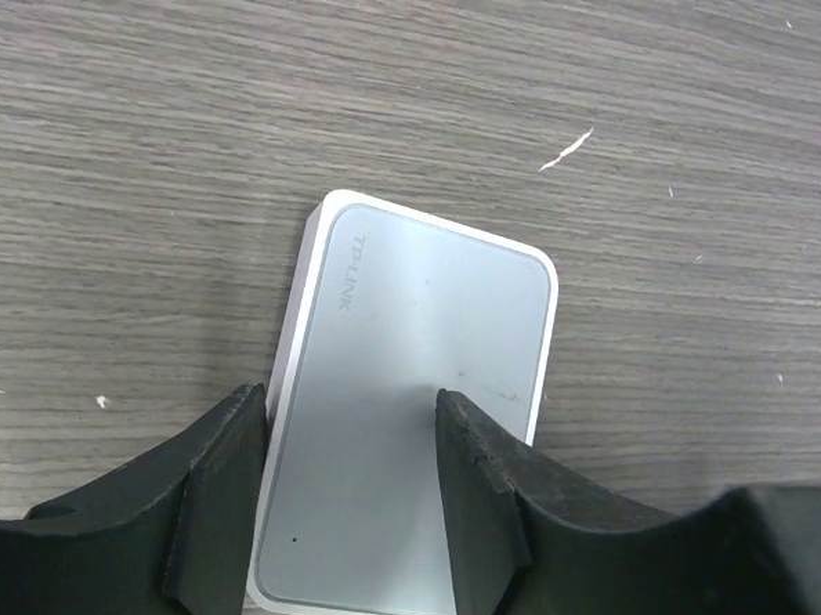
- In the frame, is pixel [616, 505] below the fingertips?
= yes
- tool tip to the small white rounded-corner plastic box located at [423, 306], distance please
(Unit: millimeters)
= 32
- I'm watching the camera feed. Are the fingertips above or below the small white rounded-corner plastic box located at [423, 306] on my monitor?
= below
